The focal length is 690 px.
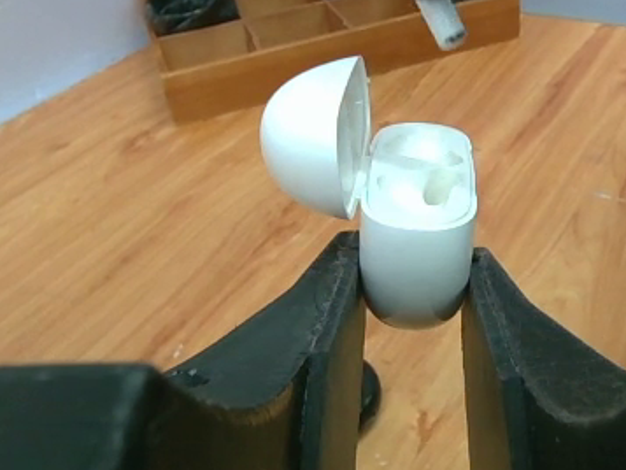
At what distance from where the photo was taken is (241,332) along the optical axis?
0.097m

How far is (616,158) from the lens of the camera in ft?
1.565

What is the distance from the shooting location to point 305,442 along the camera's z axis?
0.074 metres

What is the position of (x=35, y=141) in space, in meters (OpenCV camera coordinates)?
(-0.239, -0.084, 0.632)

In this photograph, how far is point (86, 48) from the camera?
75.5cm

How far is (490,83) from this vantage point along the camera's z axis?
59.4 cm

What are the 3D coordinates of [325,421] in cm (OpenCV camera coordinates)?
(0.2, 2.2, 8.4)

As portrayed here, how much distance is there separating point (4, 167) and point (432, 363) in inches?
16.30

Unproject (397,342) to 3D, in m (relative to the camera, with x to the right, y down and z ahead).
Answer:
(0.047, 0.059, 0.381)

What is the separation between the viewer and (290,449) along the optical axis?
66 mm

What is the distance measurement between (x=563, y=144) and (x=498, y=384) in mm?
466

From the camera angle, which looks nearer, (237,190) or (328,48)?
(237,190)

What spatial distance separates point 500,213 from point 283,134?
0.361m

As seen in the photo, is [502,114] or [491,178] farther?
[502,114]

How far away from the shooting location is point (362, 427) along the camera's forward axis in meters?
0.333

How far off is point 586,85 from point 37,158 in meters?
0.473

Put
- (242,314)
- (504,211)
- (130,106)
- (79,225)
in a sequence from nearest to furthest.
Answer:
(242,314)
(504,211)
(79,225)
(130,106)

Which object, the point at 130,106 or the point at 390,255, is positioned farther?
the point at 130,106

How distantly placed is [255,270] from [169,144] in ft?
0.632

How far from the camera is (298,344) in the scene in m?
0.090

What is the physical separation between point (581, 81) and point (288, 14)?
11.46 inches

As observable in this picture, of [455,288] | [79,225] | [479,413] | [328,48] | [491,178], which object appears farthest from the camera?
[328,48]

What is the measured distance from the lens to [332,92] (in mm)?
118
